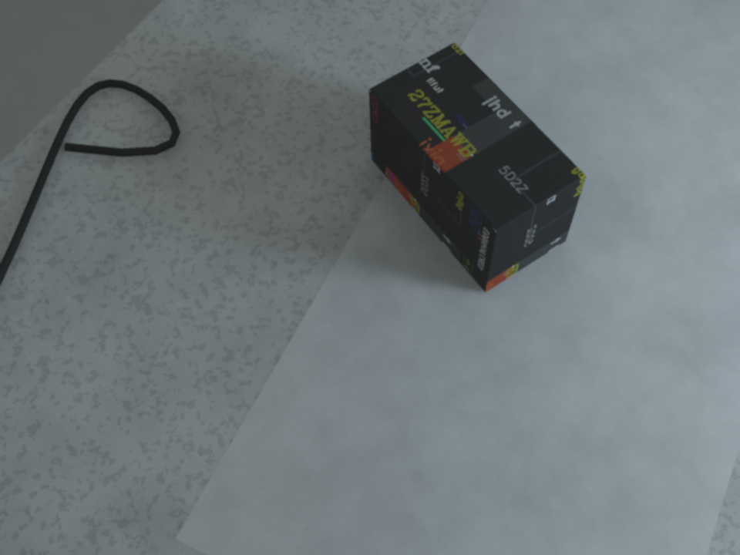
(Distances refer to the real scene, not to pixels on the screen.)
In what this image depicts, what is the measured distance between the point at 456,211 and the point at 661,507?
0.204 metres

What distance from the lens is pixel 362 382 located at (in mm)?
553

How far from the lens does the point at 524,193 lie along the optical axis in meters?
0.527

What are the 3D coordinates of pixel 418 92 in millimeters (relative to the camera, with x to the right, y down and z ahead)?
(30, -113, 565)

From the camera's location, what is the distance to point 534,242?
564 millimetres

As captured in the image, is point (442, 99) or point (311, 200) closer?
point (442, 99)

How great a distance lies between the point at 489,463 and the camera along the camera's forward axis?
1.728 feet

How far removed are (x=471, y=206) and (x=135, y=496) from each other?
25.3 cm

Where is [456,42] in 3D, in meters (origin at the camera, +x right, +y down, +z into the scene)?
(0.064, -0.175, 0.683)

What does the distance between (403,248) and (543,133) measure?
0.116m

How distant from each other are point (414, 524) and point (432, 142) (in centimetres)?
22.1

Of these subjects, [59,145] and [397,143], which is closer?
[397,143]

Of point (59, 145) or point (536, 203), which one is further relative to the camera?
point (59, 145)

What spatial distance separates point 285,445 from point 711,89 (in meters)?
0.392

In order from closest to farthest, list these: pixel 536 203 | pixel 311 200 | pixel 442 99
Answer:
pixel 536 203
pixel 442 99
pixel 311 200

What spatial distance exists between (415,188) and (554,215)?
92 mm

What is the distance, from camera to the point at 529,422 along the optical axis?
0.538 meters

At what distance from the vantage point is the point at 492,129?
55.0 cm

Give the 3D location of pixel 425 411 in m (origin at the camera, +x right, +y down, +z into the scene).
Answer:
(0.033, 0.079, 0.543)

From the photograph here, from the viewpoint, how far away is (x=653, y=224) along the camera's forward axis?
60.2 centimetres

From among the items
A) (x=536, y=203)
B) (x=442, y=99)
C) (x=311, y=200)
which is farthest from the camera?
(x=311, y=200)

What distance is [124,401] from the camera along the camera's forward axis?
55.0 cm

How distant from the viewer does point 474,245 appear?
21.81 inches
